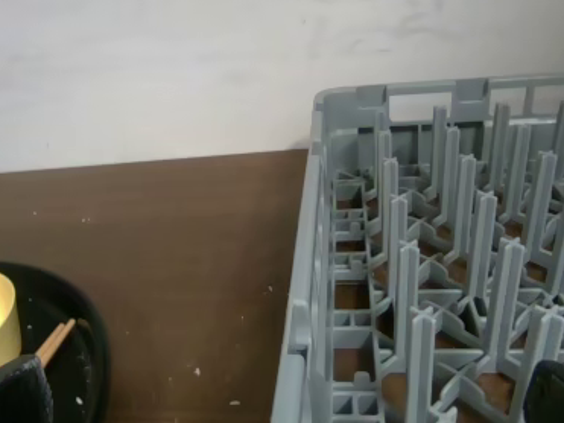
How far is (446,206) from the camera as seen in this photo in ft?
1.393

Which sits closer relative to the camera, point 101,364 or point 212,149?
point 101,364

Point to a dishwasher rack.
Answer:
[482,327]

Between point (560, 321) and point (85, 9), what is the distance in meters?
0.553

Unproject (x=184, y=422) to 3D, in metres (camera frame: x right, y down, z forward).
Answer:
(-0.057, 0.124, 0.291)

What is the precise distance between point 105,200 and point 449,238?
1.213 feet

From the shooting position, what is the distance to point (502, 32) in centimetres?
54.1

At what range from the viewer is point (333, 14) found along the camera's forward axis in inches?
21.27

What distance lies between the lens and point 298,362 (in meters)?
0.186

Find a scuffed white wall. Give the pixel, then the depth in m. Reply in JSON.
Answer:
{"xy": [102, 35], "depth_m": 0.562}

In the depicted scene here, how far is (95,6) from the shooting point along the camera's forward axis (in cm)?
54.7

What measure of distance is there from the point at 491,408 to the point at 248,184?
1.154 ft

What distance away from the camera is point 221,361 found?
1.082ft

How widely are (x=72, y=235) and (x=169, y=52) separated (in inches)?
9.26

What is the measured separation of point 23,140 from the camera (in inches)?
24.98

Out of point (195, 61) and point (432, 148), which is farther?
point (195, 61)

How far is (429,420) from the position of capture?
9.64 inches

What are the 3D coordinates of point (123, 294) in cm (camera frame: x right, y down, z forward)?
(-13.0, 6.8, 40.5)

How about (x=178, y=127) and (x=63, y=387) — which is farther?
(x=178, y=127)
